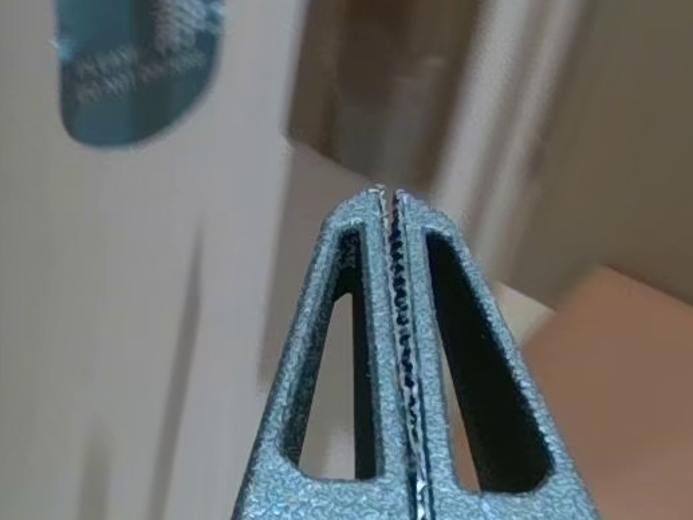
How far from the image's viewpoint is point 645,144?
926 mm

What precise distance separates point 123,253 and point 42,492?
30.9 cm

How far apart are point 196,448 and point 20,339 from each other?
169mm

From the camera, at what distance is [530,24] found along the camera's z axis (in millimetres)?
347

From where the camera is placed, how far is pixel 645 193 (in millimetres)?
951

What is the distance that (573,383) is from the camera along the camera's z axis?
802 millimetres

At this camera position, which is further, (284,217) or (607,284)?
(607,284)

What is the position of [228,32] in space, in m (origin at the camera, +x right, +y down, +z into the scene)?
(-0.056, -0.105, 0.399)

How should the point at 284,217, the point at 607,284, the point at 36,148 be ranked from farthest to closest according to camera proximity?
1. the point at 607,284
2. the point at 36,148
3. the point at 284,217

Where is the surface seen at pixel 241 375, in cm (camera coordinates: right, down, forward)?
(-6.4, 6.9, 51.1)

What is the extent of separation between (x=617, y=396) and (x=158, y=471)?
1.400 feet

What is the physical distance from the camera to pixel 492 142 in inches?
14.78

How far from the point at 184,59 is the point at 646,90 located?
637mm

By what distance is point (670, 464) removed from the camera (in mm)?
743

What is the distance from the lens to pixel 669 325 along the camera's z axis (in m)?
0.908

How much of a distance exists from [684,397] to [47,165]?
0.604 meters

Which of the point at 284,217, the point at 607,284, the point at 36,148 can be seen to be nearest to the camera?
the point at 284,217

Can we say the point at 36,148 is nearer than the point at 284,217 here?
No

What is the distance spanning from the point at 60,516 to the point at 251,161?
1.454 ft

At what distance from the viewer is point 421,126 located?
36.1cm

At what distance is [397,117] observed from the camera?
362mm

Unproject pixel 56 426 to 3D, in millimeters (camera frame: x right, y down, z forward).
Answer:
(-227, 130, 660)
